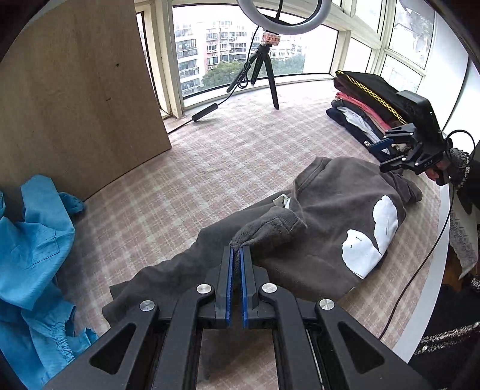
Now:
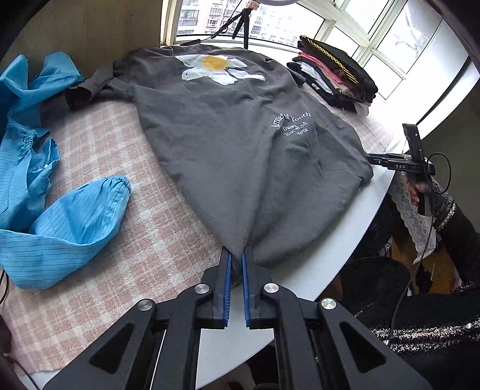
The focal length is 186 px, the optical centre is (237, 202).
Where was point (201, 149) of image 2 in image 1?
hidden
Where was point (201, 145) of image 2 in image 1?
hidden
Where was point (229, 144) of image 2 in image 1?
hidden
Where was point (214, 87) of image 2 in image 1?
hidden
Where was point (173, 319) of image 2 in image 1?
on the gripper
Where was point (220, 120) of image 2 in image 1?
hidden
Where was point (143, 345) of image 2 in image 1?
on the gripper
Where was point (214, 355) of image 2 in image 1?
out of view
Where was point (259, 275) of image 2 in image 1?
on the gripper
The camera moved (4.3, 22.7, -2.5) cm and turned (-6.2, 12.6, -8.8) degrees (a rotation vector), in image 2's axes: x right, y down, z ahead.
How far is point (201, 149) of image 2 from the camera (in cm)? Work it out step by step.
Same point in image 1: hidden, so can't triangulate
Depth ≈ 22.3 cm
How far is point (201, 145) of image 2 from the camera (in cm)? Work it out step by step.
Same point in image 1: hidden, so can't triangulate
Depth ≈ 22.7 cm
